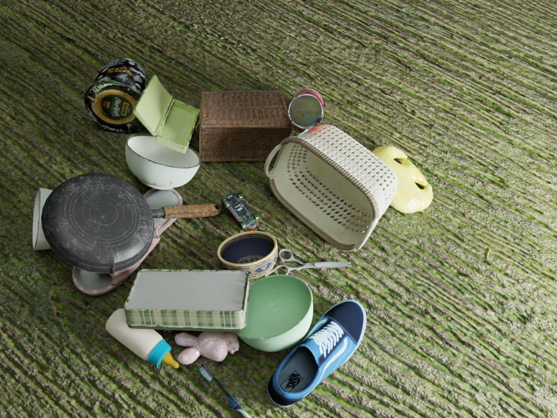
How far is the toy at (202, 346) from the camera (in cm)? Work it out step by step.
Opposite edges: (176, 344), (238, 341)
Real size parallel to the image plane ≈ 10.9 cm
Apparent size = √((238 − 176)² + (344 − 341)²) = 62 px
Focal length ≈ 530 px
Depth = focal length × real size ÷ apparent size = 530 × 10.9 ÷ 62 = 93.2 cm
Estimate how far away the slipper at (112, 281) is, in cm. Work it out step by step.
Opposite edges: (178, 192), (81, 292)
Real size parallel to the image plane ≈ 26.7 cm
Apparent size = √((178 − 81)² + (292 − 192)²) = 139 px
Depth = focal length × real size ÷ apparent size = 530 × 26.7 ÷ 139 = 101.8 cm
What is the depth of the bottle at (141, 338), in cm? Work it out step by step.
Opposite edges: (109, 317), (179, 366)
Real size parallel to the image plane ≈ 14.8 cm
Apparent size = √((179 − 109)² + (366 − 317)²) = 85 px
Depth = focal length × real size ÷ apparent size = 530 × 14.8 ÷ 85 = 92.3 cm
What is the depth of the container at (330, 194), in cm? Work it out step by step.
Opposite edges: (275, 146), (376, 225)
Real size parallel to the image plane ≈ 25.2 cm
Apparent size = √((376 − 275)² + (225 − 146)²) = 128 px
Depth = focal length × real size ÷ apparent size = 530 × 25.2 ÷ 128 = 104.3 cm
